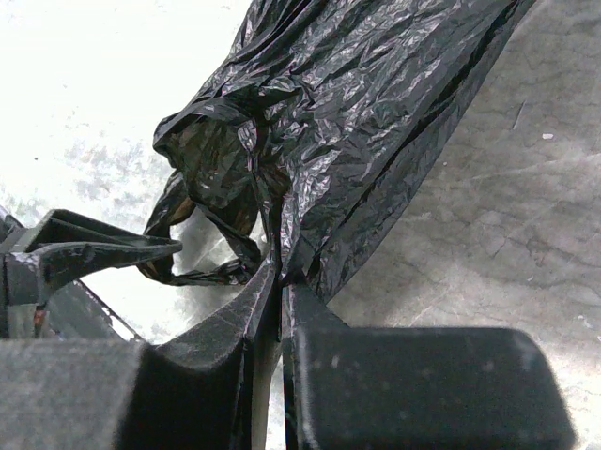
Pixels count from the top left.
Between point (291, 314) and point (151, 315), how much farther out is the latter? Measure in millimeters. 242 millimetres
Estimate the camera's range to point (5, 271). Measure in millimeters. 159 millimetres
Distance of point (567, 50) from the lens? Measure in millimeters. 191 millimetres
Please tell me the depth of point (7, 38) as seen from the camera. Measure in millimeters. 464 millimetres
